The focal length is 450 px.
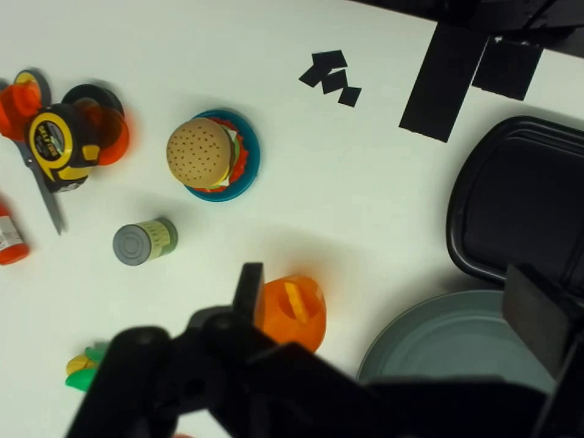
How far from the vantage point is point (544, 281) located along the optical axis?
0.138m

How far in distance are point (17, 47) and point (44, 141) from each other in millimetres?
159

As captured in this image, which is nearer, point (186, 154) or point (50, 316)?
point (186, 154)

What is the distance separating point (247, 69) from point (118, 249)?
0.765 ft

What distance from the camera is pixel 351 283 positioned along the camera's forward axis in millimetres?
477

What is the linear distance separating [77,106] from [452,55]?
40.3cm

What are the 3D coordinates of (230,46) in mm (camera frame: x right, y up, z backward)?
(-66, 186, -481)

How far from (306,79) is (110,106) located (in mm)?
224

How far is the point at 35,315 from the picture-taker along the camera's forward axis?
22.35 inches

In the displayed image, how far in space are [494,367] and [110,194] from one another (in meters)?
0.463

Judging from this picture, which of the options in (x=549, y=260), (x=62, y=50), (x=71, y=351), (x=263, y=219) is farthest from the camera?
(x=71, y=351)

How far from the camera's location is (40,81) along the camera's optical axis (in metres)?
0.531

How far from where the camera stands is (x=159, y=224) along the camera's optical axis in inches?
19.34

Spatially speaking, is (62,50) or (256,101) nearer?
(256,101)

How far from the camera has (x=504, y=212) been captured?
1.391ft

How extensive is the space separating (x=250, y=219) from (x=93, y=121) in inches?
8.04

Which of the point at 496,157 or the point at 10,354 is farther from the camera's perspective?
the point at 10,354

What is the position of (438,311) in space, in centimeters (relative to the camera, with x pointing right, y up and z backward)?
(14.7, -9.2, -44.5)

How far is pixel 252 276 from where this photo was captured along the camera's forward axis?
144 mm

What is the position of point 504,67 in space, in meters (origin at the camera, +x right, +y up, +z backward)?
(0.202, 0.144, -0.422)

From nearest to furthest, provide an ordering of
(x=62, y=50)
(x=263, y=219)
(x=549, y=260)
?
(x=549, y=260), (x=263, y=219), (x=62, y=50)

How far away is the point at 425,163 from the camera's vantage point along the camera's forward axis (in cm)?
44.8

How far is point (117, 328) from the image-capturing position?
1.783 ft
